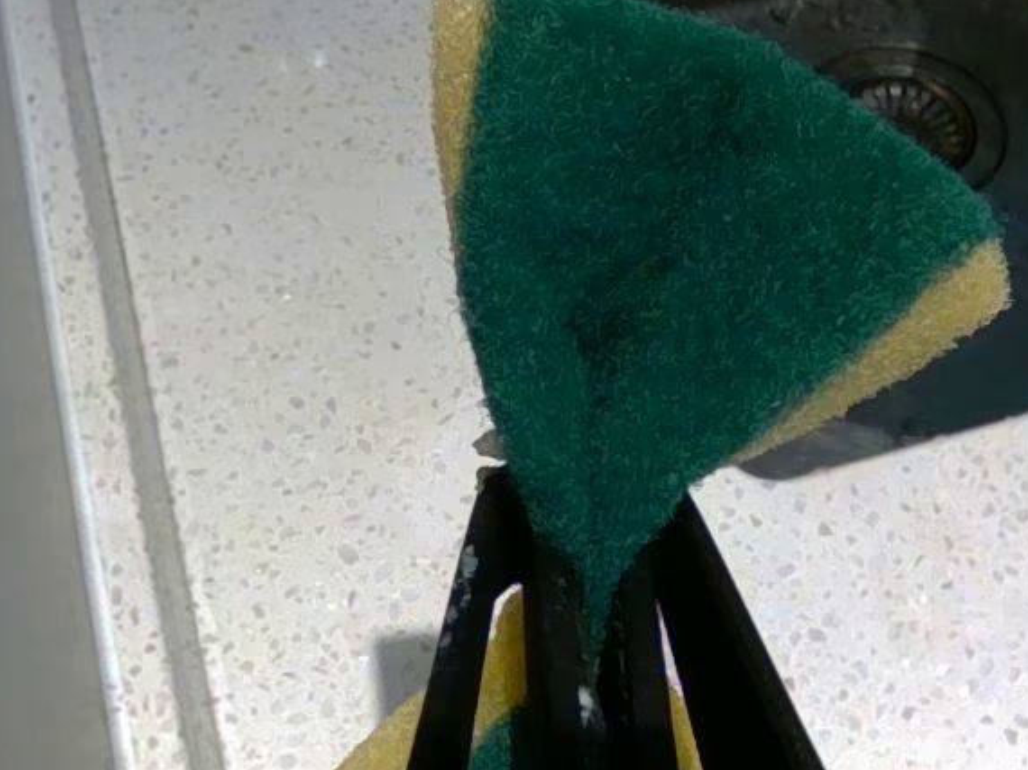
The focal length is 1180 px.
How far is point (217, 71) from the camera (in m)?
0.410
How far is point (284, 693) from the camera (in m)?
0.313
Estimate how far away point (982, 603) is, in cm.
31.5
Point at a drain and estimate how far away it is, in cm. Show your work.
Pixel: (911, 87)
Endpoints: (861, 49), (1001, 153)
Apparent size = √((1001 - 861)² + (153 - 49)²) = 174 px
Real size ≈ 10.4 cm
Depth = focal length · real size / apparent size = 1180 · 10.4 / 174 = 70.5 cm
